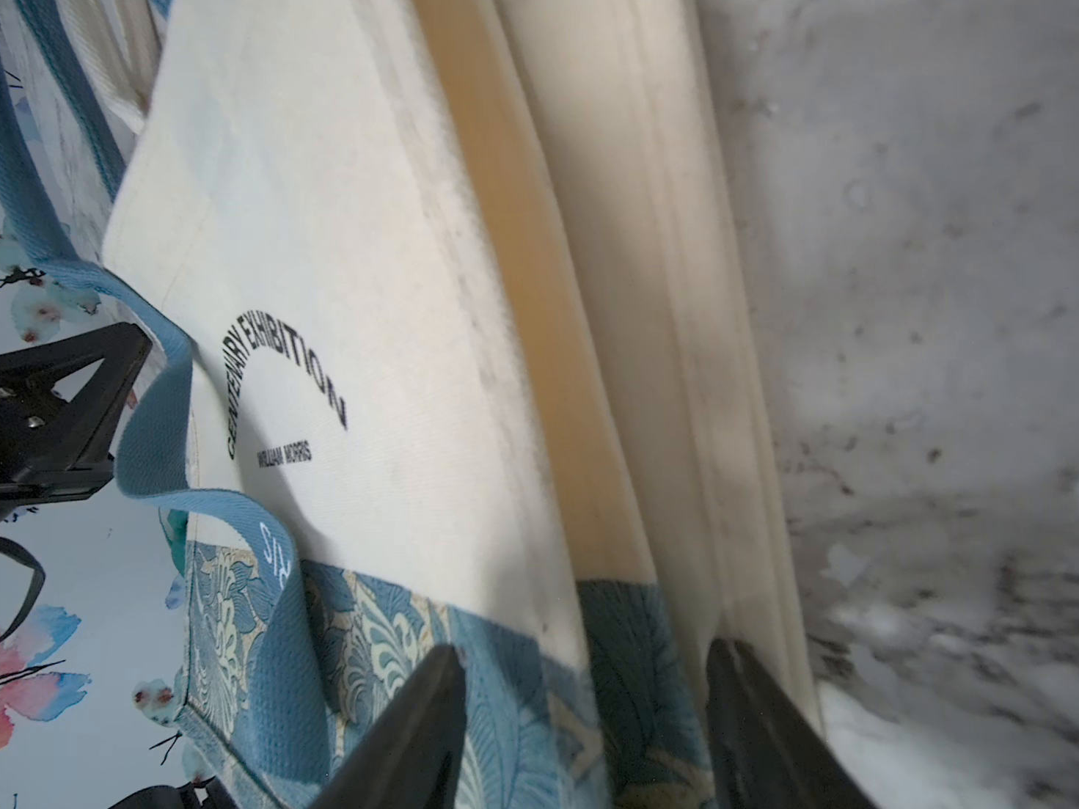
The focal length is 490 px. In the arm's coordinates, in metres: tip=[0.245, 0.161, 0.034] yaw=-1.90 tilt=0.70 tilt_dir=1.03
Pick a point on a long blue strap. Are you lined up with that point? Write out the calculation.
Long blue strap: at (288, 748)
Spot straight below the gripper: (577, 676)
Error right in the image ≈ -0.106 m
Error up in the image ≈ -0.082 m
Image right, in the arm's axes = (cos(yaw), sin(yaw)) = (cos(-1.90), sin(-1.90)) = (-0.323, -0.946)
Image up, in the arm's axes = (-sin(yaw), cos(yaw)) = (0.946, -0.323)
Move = error right * image right + error up * image up = -0.106 * (-0.323, -0.946) + (-0.082) * (0.946, -0.323) = (-0.043, 0.127) m
Goal = tip + move = (0.245, 0.161) + (-0.043, 0.127) = (0.202, 0.288) m
Distance to move = sqrt((-0.043)^2 + 0.127^2) = 0.134 m
Lined up (within 0.02 m)? 0.134 >= 0.02, so no
